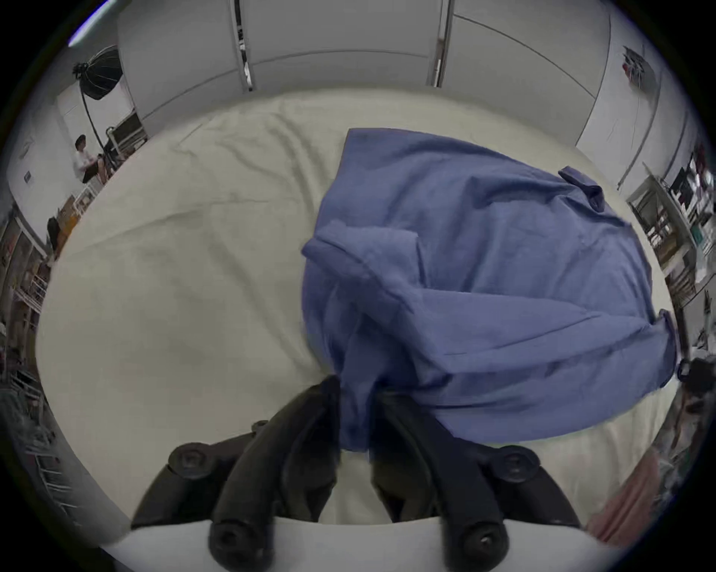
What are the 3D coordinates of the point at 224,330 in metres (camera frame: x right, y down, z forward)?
(-0.083, 0.027, 0.112)

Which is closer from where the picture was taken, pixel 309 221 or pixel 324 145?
pixel 309 221

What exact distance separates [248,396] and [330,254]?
89mm

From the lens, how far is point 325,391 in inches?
3.46

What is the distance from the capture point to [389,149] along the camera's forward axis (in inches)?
7.41

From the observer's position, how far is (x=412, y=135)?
19.5cm

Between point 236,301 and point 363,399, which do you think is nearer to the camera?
point 363,399

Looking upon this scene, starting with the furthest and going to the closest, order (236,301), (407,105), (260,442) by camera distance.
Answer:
(407,105) > (236,301) > (260,442)

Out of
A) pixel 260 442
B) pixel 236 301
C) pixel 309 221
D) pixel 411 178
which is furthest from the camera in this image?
pixel 411 178

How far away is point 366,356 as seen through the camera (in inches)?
3.78

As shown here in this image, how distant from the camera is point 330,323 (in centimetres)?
10.8

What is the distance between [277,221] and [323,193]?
1.77 inches

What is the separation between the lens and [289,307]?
11.9cm

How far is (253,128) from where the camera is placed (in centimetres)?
24.8

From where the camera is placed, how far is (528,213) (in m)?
0.16

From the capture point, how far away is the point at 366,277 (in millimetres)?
90

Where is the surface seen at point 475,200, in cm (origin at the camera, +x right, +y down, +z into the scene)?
(10.7, -7.8, 16.3)

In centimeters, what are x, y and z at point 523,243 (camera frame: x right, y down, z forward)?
(14.5, -3.8, 14.6)

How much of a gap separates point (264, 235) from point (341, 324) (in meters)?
0.09

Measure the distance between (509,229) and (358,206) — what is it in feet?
0.44

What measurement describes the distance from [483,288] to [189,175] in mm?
351

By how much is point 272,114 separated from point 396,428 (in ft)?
1.50
